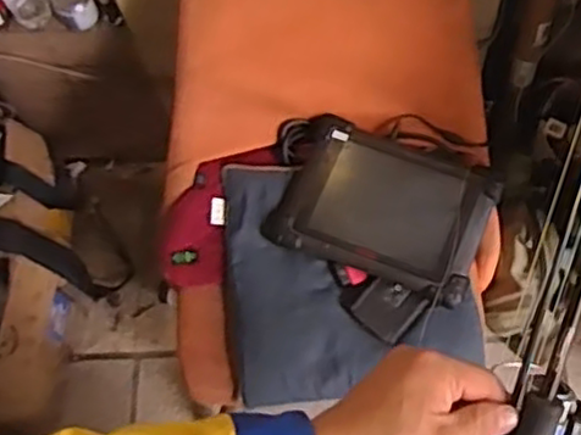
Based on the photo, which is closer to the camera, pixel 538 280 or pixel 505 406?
pixel 505 406

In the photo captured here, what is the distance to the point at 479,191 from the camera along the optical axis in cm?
113.1

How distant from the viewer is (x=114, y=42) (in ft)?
4.728

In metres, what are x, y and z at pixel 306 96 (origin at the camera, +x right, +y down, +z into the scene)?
(0.027, -0.186, 1.231)

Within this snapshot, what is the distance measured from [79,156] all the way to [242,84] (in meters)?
0.712

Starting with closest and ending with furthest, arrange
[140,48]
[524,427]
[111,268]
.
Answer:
[524,427], [140,48], [111,268]

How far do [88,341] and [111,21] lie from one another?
65.8 centimetres

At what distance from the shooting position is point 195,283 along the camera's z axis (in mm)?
1249

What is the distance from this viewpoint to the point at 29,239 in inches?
56.87

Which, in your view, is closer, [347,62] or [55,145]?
[347,62]

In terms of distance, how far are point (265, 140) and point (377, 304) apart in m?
0.312

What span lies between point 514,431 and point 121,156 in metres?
1.487

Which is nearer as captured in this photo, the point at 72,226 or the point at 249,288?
the point at 249,288

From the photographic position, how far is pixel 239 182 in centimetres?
124.8

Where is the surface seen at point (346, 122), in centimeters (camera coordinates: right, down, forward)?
(8.9, -15.0, 125.4)

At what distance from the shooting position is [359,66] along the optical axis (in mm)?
1195

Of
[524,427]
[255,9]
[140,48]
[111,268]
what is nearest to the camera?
[524,427]

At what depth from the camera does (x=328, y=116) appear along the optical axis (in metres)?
1.254

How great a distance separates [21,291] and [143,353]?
0.336 meters

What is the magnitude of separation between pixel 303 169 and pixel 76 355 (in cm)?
68.5

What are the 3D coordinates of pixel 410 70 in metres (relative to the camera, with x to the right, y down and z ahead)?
(0.180, -0.221, 1.175)

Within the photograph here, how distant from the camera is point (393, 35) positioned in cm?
115.5

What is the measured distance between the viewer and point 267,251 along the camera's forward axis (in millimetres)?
1230
